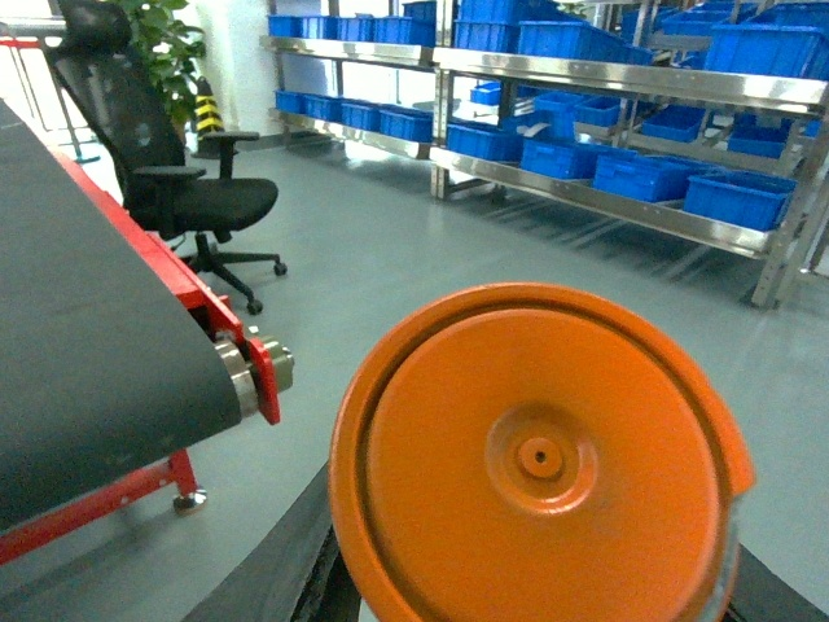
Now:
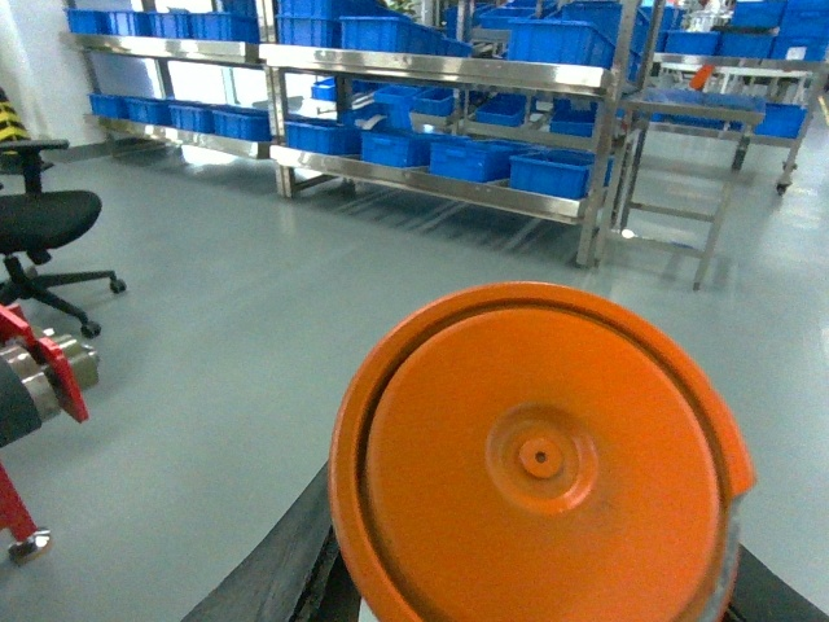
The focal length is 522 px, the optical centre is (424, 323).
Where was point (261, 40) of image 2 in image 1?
[436, 44]
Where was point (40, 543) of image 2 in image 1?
[198, 500]
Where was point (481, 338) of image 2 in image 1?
moved
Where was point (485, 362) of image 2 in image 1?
moved
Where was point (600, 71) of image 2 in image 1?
[821, 85]
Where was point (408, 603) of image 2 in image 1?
on the gripper
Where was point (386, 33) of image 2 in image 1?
[567, 38]
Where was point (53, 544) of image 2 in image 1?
[207, 503]
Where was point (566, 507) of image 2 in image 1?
moved
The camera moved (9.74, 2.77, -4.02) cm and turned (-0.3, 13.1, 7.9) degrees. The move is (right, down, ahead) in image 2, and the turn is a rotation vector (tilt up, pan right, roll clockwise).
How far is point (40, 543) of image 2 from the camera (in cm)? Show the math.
Match in image 1: (198, 500)
Lens distortion: small
Corrected for the turn = (198, 500) rotated by (0.3, -13.1, -7.9) degrees = (71, 563)
Shift in x = 71 − 40 = 31 px
Pixels from centre = 71 − 424 = -353 px
Depth = (focal length × move right − pixels from centre × move ahead) ÷ shift = (522 × 9.74 − (-353) × (-4.02)) ÷ 31 = (5084.28 − 1419.06) ÷ 31 = 3665.22 ÷ 31 = 118.2 cm
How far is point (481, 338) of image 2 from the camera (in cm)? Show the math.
Match in image 1: it moved, so can't triangulate
Depth by eye ≈ 6.6 cm
